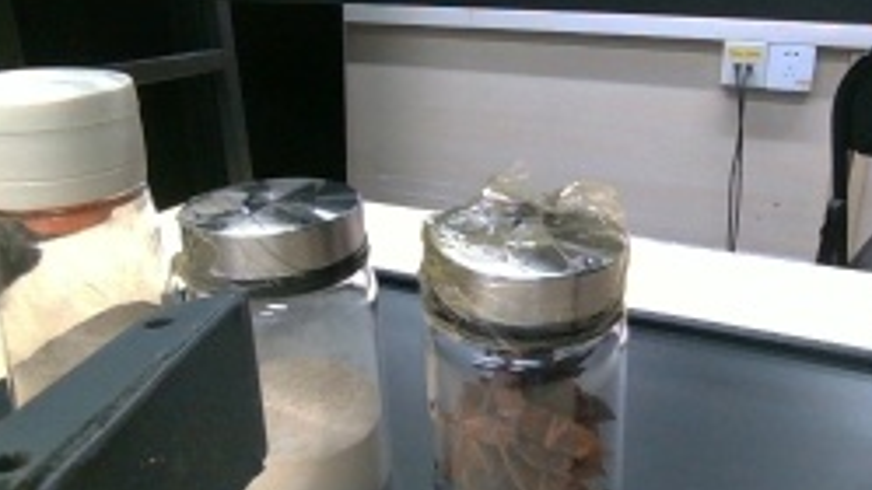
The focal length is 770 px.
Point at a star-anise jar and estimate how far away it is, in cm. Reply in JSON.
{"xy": [527, 393], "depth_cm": 22.3}
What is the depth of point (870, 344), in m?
0.462
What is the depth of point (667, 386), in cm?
40.1
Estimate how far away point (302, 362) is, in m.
0.269
